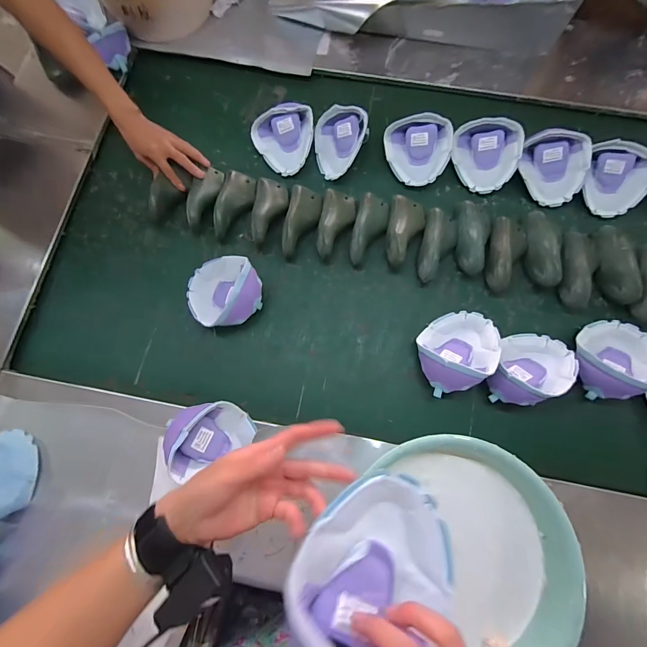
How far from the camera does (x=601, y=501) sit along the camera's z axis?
561 mm

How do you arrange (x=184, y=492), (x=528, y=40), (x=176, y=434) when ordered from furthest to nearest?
(x=528, y=40)
(x=176, y=434)
(x=184, y=492)

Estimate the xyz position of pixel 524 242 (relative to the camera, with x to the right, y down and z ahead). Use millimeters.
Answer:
(396, -161, 676)

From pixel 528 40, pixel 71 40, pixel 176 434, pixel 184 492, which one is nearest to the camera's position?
pixel 184 492

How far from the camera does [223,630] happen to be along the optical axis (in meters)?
0.58

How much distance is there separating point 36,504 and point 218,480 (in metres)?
0.48

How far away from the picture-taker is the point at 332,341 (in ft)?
2.13

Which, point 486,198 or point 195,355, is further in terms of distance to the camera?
point 486,198

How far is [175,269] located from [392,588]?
0.62 metres

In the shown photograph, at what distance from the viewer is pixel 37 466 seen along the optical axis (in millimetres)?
566

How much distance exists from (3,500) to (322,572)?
0.56 metres

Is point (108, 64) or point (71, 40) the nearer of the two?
point (71, 40)

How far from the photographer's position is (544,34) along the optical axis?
0.71m

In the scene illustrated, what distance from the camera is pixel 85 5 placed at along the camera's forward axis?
775 millimetres

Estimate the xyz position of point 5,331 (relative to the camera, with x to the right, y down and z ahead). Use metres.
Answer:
(-0.617, 0.015, 0.664)

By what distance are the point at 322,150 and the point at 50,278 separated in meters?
0.62

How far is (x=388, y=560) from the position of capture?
0.938 ft

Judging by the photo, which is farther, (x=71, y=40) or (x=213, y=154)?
(x=213, y=154)

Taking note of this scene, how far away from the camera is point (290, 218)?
662 millimetres

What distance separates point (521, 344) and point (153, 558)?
0.65m

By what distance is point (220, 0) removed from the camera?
0.81 m

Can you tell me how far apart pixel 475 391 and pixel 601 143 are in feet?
1.83

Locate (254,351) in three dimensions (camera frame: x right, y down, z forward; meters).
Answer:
(-0.131, 0.054, 0.653)
